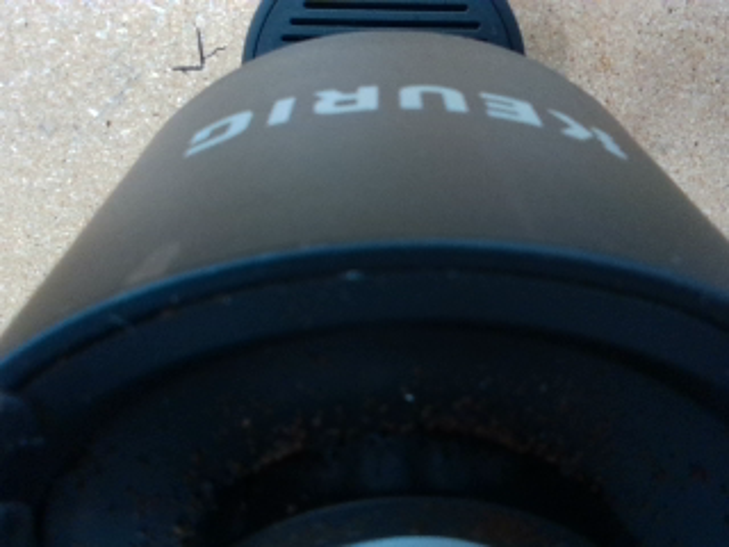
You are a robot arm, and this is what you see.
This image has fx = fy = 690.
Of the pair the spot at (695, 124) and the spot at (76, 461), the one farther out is the spot at (695, 124).
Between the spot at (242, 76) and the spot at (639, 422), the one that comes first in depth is the spot at (639, 422).
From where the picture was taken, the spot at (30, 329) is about 6cm away.
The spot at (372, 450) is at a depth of 8cm.
